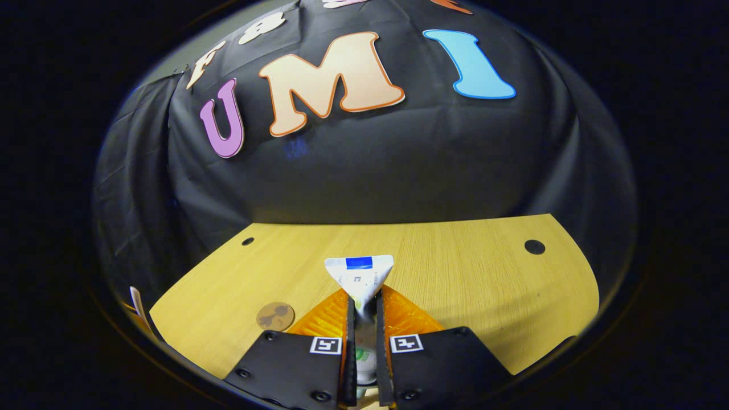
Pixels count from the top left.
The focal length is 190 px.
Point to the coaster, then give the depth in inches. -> (275,316), 10.0 inches
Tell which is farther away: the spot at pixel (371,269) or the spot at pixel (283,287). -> The spot at pixel (283,287), by depth.
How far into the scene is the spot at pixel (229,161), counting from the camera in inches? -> The spot at pixel (229,161) sits about 19.3 inches away.
